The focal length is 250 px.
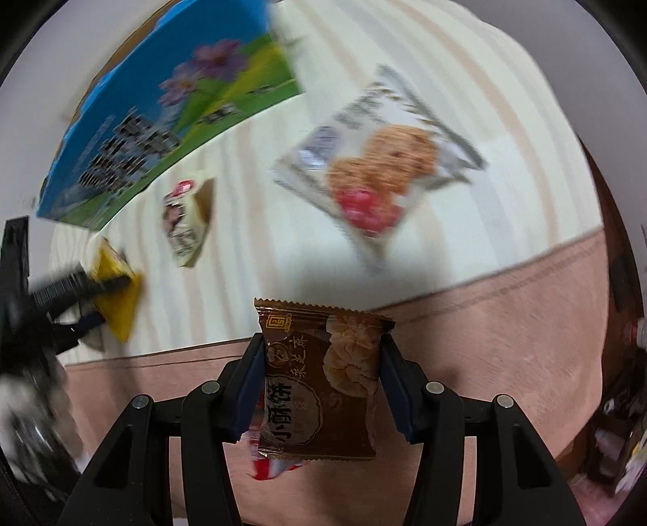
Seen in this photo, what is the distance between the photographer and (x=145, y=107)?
12.4cm

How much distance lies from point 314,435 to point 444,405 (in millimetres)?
60

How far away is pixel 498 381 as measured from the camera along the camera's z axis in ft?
0.365

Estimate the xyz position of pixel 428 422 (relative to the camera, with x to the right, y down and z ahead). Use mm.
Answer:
(34, 47, 63)

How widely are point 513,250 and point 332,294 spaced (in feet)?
0.359

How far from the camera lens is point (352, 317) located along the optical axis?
0.343ft

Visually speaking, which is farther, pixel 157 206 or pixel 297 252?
pixel 157 206

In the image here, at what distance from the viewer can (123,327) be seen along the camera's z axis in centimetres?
19.5

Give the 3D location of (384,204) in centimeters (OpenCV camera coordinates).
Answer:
(3.3, -3.6, 12.3)

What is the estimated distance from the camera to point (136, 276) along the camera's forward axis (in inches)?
7.71

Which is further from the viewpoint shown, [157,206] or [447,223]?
[157,206]

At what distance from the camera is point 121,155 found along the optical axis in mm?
160

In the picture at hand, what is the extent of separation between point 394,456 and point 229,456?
0.138 meters

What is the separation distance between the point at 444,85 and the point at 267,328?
0.186m

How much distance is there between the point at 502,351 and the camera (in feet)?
0.369

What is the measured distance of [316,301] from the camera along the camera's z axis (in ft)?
0.465

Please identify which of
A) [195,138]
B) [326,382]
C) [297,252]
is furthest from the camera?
[195,138]

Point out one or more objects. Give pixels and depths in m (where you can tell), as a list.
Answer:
- cookie bag [380, 162]
- yellow packet [119, 300]: 0.186 m
- red-and-white wrapper [269, 469]
- brown pastry packet [320, 380]: 0.098 m
- striped cloth [404, 49]
- pink band [485, 324]
